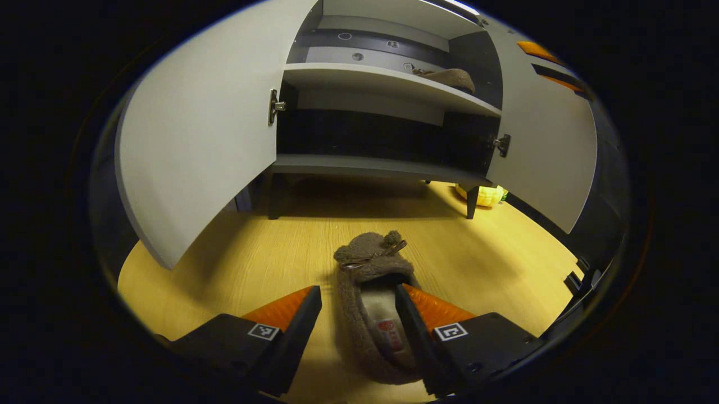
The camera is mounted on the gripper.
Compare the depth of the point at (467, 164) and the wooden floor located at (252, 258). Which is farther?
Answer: the point at (467, 164)
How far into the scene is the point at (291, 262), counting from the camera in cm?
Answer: 24 centimeters
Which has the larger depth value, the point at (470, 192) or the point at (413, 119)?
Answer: the point at (413, 119)
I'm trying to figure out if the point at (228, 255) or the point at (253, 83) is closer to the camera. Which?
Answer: the point at (253, 83)
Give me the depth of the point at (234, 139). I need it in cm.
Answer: 13 centimeters
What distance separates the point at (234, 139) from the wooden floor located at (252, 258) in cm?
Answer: 20 centimeters
